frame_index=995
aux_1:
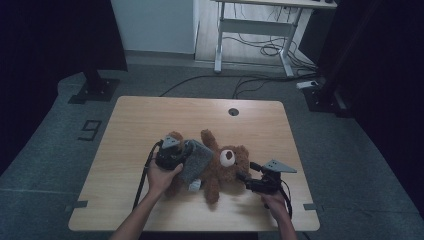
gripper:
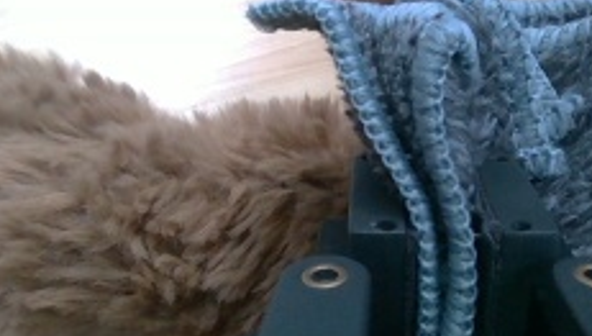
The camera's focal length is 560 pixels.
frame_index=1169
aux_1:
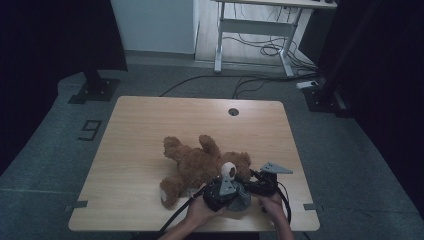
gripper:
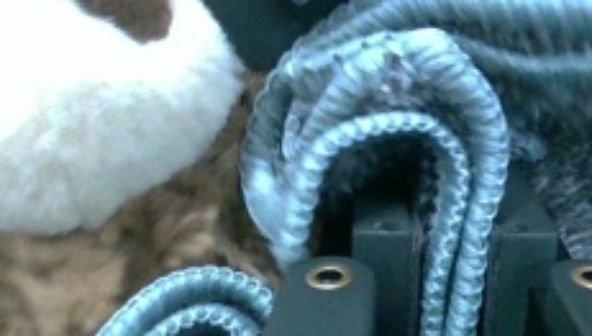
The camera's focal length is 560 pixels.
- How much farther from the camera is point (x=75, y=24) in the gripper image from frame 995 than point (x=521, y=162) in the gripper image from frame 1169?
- 184 mm
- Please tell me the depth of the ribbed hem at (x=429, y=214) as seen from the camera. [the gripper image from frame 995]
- 87 mm
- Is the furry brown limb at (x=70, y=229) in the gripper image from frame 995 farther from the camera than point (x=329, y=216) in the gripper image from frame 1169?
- Yes
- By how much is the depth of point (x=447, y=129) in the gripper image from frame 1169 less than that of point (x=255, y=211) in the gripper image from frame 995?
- 51 mm
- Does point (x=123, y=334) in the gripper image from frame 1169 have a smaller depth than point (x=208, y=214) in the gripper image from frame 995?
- Yes
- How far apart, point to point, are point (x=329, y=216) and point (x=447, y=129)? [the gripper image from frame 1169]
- 26 mm
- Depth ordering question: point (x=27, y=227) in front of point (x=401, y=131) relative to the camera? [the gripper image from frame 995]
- No
